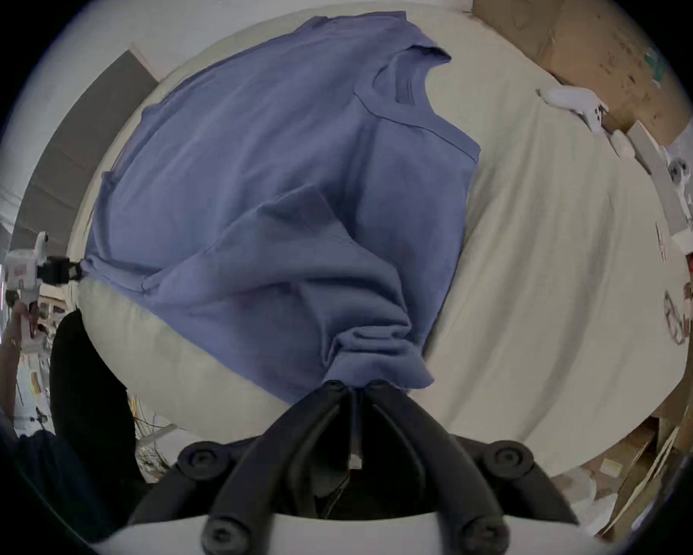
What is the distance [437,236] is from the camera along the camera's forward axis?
0.380 feet

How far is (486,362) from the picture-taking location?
9.8 cm

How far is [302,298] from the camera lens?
0.395 ft

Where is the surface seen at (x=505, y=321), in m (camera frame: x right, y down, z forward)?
(0.091, 0.025, 0.100)

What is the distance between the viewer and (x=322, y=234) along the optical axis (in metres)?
0.121

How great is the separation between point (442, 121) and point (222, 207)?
178 millimetres

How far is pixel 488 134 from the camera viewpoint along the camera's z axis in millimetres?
124

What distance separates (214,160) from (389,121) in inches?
5.59

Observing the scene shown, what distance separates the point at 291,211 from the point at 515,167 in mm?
166

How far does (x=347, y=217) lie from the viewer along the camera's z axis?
0.129m

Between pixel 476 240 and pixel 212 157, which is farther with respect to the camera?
pixel 212 157

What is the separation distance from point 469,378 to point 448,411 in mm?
23

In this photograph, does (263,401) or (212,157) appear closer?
(263,401)

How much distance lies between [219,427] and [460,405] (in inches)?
6.54

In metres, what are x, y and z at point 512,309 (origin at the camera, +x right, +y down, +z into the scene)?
(0.097, 0.018, 0.100)

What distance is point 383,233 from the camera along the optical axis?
123mm

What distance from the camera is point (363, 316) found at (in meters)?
0.111

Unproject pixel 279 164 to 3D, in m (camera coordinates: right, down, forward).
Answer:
(-0.047, -0.079, 0.132)

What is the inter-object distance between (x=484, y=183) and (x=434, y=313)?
0.097m

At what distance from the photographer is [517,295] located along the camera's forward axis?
10.1 centimetres
